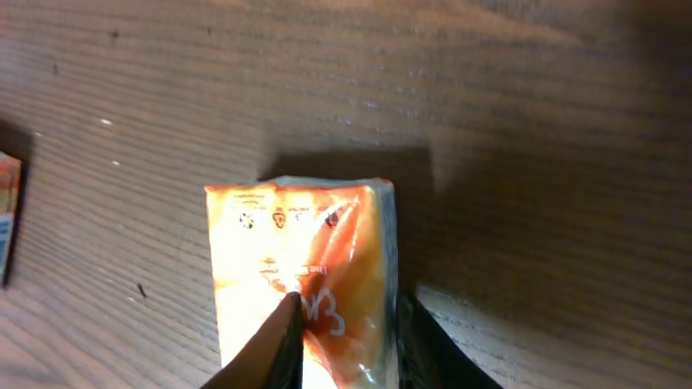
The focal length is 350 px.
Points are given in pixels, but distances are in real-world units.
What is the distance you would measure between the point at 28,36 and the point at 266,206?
157 millimetres

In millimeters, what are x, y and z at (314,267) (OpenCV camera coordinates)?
(-7, 19, 89)

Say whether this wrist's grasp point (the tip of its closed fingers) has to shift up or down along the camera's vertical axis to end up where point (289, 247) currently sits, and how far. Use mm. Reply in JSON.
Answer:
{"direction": "up", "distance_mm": 20}

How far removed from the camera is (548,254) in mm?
96

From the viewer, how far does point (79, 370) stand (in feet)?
0.538

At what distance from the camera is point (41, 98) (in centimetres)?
15.9

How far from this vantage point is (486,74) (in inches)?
3.84

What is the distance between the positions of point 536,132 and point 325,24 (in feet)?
0.233

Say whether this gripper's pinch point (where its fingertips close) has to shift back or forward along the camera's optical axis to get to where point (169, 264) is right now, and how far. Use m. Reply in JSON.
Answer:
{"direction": "forward", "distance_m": 0.046}

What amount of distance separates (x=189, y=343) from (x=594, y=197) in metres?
0.149

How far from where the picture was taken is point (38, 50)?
0.514 feet

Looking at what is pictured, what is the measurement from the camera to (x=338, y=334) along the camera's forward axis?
87mm

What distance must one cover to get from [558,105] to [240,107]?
9.9cm

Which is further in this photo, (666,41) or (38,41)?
(38,41)

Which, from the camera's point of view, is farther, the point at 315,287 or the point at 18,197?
the point at 18,197

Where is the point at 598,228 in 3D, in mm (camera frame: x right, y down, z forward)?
(67, 9, 91)

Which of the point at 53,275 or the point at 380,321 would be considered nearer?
the point at 380,321

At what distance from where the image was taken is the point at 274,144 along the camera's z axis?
12.1 cm

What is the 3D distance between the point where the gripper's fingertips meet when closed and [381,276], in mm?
19

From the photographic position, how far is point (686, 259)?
86 mm

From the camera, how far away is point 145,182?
0.142 metres

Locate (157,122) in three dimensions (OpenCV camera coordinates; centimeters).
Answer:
(-7.3, -2.8, 13.7)

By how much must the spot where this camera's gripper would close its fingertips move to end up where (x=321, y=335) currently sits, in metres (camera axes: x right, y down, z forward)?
(-0.005, 0.001, -0.006)

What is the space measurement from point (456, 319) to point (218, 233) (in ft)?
0.245

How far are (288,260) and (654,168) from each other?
0.095 meters
